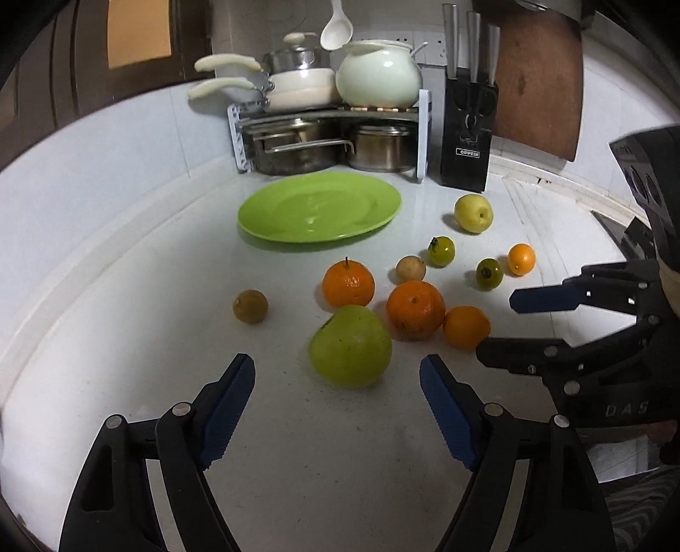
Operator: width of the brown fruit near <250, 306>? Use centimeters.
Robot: 2.9 cm
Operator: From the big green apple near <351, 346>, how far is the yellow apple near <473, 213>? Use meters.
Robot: 0.233 m
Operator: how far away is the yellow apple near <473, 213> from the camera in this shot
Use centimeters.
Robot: 26.7 cm
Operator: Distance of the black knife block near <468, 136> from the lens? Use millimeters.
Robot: 345 mm
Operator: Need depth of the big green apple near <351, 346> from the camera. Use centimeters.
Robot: 13.4 cm
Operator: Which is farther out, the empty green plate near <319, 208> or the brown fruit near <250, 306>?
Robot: the empty green plate
